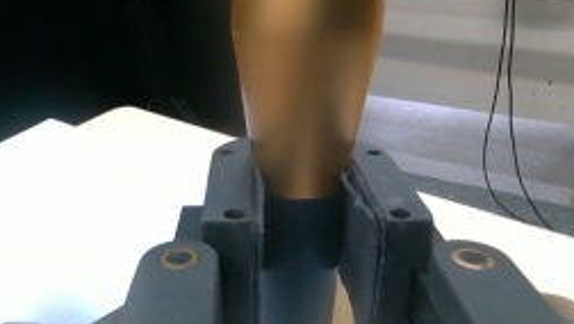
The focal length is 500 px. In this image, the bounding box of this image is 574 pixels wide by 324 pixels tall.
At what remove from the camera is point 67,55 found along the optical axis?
4.164ft

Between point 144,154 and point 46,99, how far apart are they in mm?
904

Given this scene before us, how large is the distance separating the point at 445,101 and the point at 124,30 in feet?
3.086

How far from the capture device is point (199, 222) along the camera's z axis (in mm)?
86

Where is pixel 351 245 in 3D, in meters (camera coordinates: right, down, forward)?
(0.012, 0.015, 0.092)

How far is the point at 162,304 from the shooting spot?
61mm

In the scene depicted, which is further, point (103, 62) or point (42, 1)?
point (103, 62)

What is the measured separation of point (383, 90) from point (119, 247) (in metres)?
1.268

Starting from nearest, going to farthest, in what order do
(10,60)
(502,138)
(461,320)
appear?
(461,320), (10,60), (502,138)

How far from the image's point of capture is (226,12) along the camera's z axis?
1.247 m

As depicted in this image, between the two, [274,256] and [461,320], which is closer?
[461,320]

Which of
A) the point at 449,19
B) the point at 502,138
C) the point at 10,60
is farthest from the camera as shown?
the point at 502,138

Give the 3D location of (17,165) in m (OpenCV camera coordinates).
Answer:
(-0.277, 0.004, 0.489)

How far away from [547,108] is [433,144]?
35.6 cm

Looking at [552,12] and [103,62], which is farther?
[103,62]

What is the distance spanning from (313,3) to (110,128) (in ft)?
1.838

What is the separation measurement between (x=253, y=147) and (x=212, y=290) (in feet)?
0.120

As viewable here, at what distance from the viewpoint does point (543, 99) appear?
1290 mm

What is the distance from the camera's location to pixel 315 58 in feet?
0.263

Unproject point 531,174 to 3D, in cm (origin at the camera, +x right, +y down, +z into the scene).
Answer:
(68.3, 3.4, 143.8)

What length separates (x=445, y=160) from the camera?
157.9 centimetres

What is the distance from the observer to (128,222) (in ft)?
1.265

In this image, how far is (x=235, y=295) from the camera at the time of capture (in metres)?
0.079
